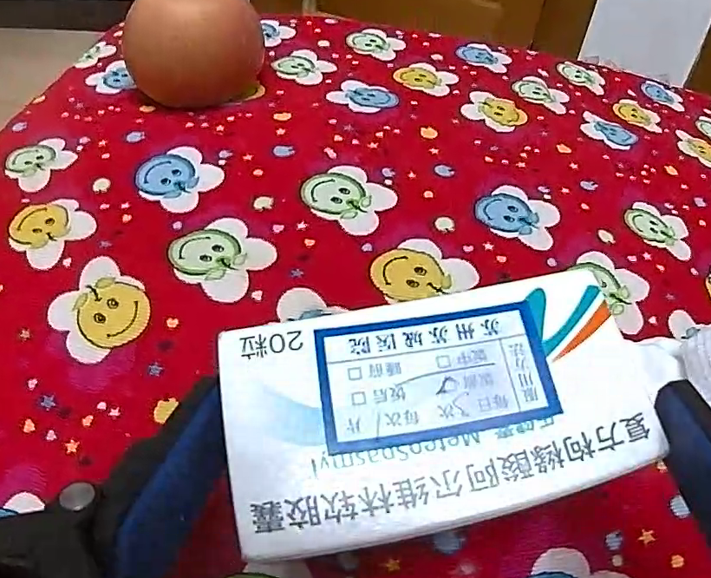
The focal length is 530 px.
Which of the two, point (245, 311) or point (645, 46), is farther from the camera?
point (645, 46)

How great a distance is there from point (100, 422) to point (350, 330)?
8.7 centimetres

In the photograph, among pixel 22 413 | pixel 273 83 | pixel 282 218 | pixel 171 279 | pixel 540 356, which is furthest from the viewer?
pixel 273 83

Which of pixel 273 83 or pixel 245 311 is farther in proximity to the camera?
pixel 273 83

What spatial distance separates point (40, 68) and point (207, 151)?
1611 mm

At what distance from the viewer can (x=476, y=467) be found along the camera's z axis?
9.6 cm

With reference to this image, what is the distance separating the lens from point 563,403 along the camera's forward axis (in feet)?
0.330

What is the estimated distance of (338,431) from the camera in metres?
0.101

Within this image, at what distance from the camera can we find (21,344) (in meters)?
0.153

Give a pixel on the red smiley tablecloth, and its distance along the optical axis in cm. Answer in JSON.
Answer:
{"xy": [370, 146], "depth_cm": 24.3}

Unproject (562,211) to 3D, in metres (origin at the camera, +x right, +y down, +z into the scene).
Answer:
(0.092, -0.034, 0.224)

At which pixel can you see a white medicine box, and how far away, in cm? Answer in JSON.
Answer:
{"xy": [440, 423], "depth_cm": 10.1}

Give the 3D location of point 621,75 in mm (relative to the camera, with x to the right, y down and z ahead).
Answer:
(198, -161, 343)

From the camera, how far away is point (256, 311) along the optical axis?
0.173m

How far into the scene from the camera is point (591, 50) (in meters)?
1.301

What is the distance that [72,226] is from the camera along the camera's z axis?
0.619 ft

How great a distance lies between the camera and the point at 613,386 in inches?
3.99

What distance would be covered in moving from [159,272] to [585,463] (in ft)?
0.483

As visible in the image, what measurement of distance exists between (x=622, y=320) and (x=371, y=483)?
0.133m

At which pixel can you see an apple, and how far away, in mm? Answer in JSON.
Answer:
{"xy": [192, 46], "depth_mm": 229}
